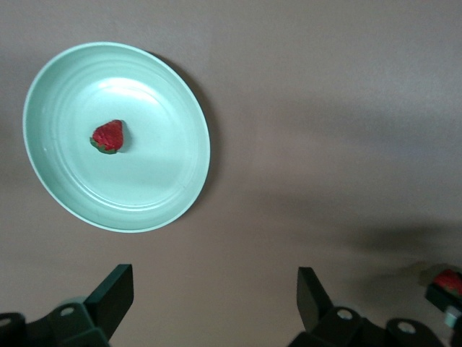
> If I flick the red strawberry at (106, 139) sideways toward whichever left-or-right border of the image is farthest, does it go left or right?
right
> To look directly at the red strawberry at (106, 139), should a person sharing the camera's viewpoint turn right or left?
left
